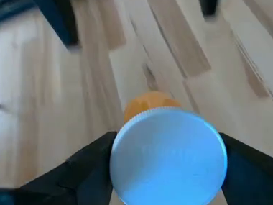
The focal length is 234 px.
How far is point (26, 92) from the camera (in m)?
0.378
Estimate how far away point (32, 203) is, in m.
0.039
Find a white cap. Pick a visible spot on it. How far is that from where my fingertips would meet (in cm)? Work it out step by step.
Where the fingertips would meet: pixel (169, 144), depth ≈ 11.0 cm
White cap: pixel (167, 160), depth ≈ 8.4 cm
Forward = object depth − fingertip depth = 8.4 − 11.0 = -2.6 cm
Right of the fingertips ≈ -0.3 cm
Down from the fingertips ≈ 0.2 cm
Distance = √(forward² + right² + down²) = √((-2.6)² + (-0.3)² + 0.2²) = 2.6 cm
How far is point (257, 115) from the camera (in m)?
0.262
